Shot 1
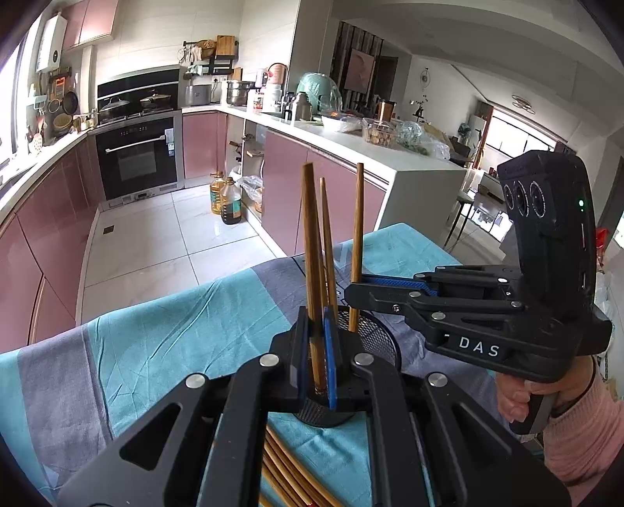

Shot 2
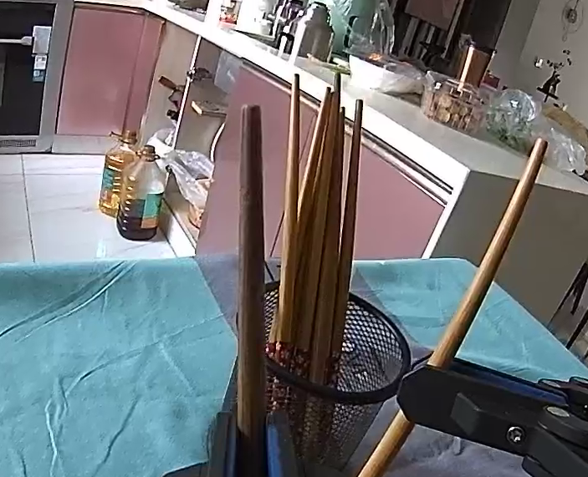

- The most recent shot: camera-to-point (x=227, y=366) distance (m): 0.33
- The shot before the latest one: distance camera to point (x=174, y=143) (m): 1.64
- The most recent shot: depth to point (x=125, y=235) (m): 1.77
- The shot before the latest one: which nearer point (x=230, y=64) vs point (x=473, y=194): point (x=230, y=64)
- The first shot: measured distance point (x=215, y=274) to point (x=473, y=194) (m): 4.35
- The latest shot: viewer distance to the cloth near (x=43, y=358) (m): 0.28
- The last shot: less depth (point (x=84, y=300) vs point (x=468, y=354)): point (x=84, y=300)
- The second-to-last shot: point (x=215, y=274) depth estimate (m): 1.27
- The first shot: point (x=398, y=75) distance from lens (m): 3.09
